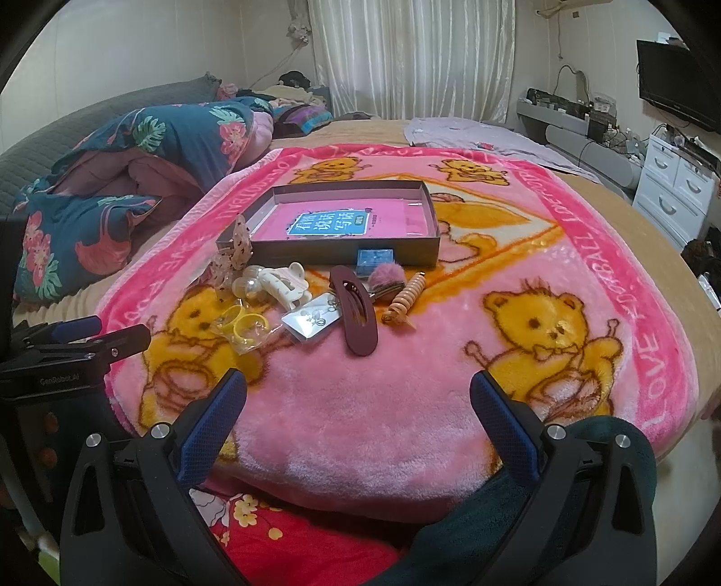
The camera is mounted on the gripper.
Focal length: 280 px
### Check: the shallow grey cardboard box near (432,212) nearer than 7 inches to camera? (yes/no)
no

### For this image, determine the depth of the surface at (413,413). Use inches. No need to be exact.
about 8 inches

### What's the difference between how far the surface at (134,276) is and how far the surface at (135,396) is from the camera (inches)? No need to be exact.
about 6 inches

